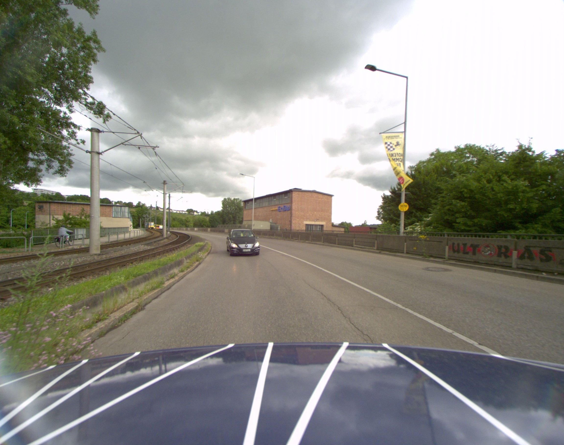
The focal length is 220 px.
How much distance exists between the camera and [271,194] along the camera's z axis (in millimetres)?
58371

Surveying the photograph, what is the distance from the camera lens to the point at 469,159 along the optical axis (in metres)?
26.1

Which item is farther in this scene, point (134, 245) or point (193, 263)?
point (134, 245)

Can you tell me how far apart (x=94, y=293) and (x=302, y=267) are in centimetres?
693

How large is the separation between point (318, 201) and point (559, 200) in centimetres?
3520

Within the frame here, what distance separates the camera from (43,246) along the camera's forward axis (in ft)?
52.9

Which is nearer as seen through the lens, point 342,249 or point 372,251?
point 372,251

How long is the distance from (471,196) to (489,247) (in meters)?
8.60

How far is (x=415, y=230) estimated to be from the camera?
56.1ft

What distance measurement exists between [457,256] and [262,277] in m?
7.40

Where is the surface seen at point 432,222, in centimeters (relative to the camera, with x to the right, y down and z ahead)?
(1041, 4, 1602)

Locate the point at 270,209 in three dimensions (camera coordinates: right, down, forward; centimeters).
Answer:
(-271, -280, 4983)

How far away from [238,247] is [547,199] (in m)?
17.9

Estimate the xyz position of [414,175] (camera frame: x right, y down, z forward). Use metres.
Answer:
(13.24, -4.67, 23.34)

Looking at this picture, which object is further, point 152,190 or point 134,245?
point 152,190

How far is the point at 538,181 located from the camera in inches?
500

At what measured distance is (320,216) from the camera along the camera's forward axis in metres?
47.0

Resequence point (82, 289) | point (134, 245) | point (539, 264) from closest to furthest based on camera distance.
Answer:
1. point (82, 289)
2. point (539, 264)
3. point (134, 245)

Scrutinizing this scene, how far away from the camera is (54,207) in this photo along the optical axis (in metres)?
37.4

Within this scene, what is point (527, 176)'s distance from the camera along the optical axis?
13.9 meters

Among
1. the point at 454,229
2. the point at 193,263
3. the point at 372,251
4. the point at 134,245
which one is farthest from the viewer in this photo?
the point at 134,245

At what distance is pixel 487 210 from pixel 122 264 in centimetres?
2057

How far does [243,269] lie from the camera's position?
9.12 m
